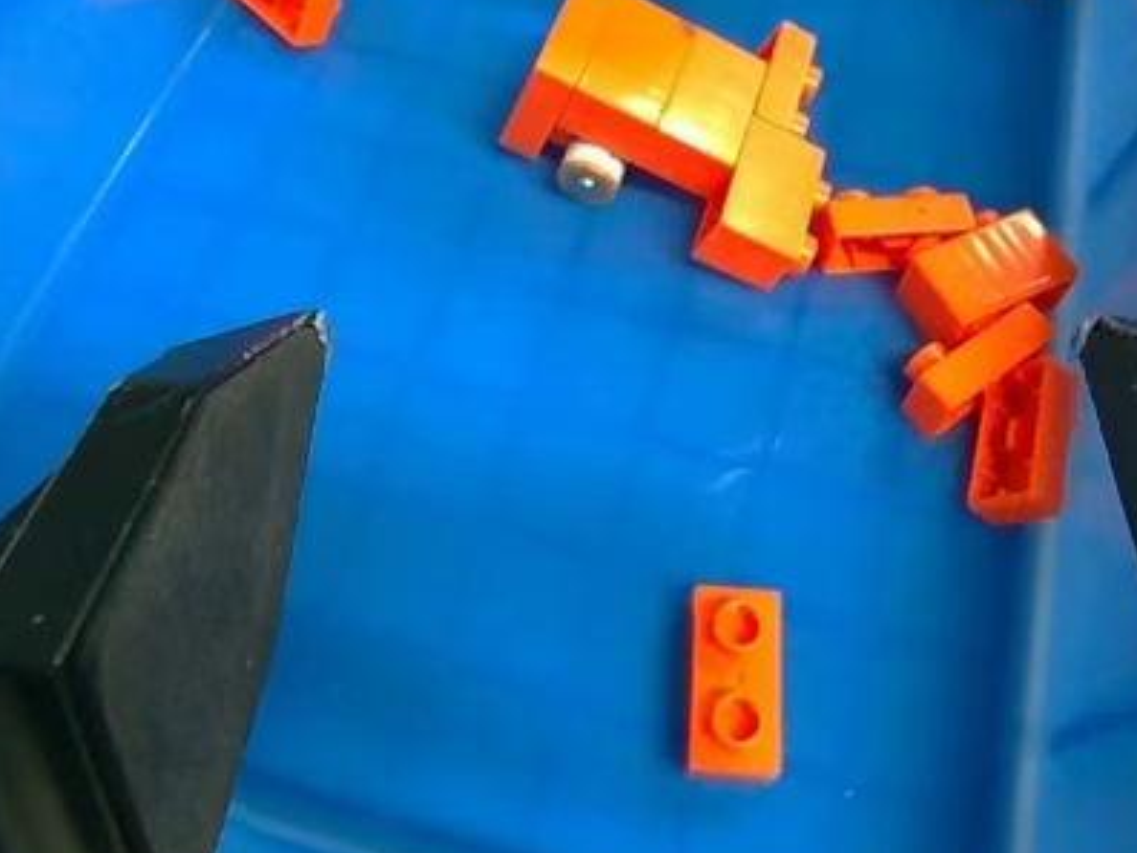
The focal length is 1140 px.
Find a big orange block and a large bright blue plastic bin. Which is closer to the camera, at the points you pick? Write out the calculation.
Big orange block: pixel (733, 621), depth: about 19.0 cm
Large bright blue plastic bin: pixel (81, 170), depth: about 22.7 cm
Compare the depths: 19.0 < 22.7
Closer: big orange block
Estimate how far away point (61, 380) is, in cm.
21.4
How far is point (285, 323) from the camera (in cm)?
9.3
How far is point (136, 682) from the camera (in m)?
0.064
